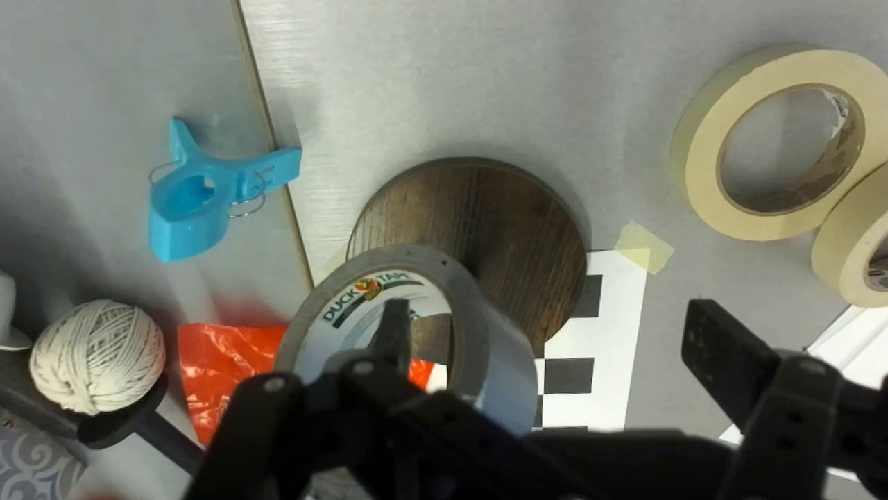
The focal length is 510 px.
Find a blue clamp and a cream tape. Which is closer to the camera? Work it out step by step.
Blue clamp: at (211, 182), depth ≈ 27.0 cm
Cream tape: at (775, 216), depth ≈ 31.7 cm
Compare the depths: 27.0 < 31.7
Closer: blue clamp
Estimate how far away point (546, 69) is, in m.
0.302
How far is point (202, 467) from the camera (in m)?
0.087
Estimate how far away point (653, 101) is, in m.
0.310
